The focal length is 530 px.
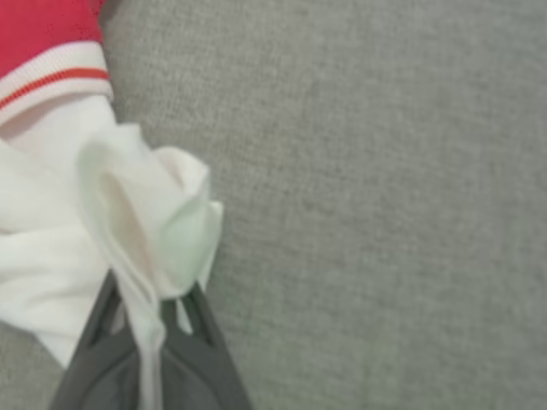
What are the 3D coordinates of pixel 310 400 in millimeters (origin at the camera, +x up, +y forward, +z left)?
(-46, 126, -8)

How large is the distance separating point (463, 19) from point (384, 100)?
0.050 meters

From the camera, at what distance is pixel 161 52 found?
16.2cm

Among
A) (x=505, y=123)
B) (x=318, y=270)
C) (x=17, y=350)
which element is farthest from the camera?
(x=505, y=123)

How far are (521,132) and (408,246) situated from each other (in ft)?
0.187

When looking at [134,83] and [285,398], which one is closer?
[285,398]

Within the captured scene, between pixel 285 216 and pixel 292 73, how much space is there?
4.9 cm

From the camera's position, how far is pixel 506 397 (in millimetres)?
137

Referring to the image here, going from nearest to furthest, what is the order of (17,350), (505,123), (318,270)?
(17,350) → (318,270) → (505,123)

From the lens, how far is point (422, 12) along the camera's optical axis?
0.642 feet

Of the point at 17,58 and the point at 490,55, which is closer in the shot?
the point at 17,58

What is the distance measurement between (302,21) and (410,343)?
106 mm

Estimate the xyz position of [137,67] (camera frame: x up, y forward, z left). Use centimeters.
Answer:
(4.2, 15.7, 4.1)

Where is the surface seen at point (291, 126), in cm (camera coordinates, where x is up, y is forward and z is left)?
(2.3, 15.9, -0.5)

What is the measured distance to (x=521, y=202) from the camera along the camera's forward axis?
0.165m

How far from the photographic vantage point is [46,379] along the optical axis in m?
0.113

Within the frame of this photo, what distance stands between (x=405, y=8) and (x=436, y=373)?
0.121m

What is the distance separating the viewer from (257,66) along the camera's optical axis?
16.7 cm

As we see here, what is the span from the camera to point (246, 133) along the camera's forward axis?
0.155 meters

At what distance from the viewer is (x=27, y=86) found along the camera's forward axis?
5.30 inches

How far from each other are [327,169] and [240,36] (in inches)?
2.09

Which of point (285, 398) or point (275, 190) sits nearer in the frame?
point (285, 398)

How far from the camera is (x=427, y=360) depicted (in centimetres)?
13.7
